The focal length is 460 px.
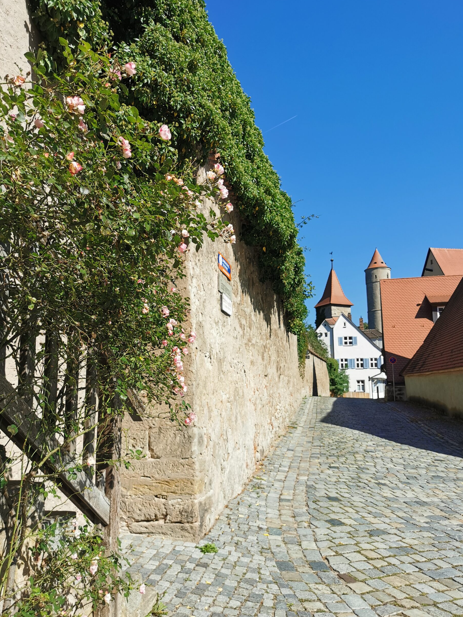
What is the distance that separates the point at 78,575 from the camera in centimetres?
207

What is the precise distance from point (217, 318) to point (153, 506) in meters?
2.17

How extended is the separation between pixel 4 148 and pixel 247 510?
472cm

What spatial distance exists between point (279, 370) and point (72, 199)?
10250 millimetres

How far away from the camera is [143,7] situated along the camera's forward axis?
171 inches

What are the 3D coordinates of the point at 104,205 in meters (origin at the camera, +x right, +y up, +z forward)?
(-0.47, 0.38, 1.72)

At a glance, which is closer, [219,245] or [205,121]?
[205,121]

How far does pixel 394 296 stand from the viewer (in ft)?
89.0

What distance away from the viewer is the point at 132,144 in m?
2.15

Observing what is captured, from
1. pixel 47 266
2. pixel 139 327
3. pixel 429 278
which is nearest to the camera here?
pixel 47 266

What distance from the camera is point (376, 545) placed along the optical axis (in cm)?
430

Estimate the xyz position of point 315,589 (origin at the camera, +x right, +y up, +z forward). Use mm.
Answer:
(631, -2118, 3449)

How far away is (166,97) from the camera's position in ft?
13.8

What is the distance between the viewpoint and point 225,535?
172 inches

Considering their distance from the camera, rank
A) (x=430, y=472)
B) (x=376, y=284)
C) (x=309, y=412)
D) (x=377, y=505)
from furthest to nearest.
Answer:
(x=376, y=284) → (x=309, y=412) → (x=430, y=472) → (x=377, y=505)

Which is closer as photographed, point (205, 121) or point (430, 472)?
point (205, 121)

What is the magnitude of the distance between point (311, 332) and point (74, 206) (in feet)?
86.7

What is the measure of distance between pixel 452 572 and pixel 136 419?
290 cm

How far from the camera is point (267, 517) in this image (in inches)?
198

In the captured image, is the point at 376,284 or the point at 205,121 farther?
the point at 376,284

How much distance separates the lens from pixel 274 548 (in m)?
4.21

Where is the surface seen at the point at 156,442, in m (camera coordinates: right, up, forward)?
(-0.71, -1.27, 4.35)

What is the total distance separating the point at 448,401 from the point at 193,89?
1465 centimetres
